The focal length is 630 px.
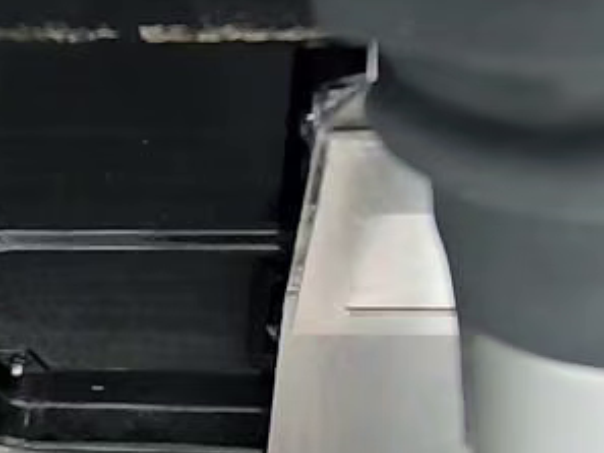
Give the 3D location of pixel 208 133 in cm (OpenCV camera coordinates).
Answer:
(-2.5, -2.4, 15.9)

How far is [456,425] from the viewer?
154mm

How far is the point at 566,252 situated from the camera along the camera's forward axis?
0.069 m

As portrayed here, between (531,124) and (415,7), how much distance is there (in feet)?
0.049

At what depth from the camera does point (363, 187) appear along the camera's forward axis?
15.2 centimetres

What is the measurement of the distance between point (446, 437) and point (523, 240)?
10.2 centimetres

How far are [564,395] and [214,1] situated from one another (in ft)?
0.216

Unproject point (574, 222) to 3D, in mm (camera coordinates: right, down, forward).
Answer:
(26, 0, 65)

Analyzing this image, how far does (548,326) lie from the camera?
75mm

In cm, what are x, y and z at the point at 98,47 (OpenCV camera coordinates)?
(-4.9, -4.2, 14.4)

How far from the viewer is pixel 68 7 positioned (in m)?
0.080

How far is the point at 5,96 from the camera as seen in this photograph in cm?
15.1

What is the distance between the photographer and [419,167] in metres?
0.069

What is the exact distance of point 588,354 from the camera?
0.076 metres

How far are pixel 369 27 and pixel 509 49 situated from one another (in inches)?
0.52

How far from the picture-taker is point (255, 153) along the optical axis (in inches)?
6.48
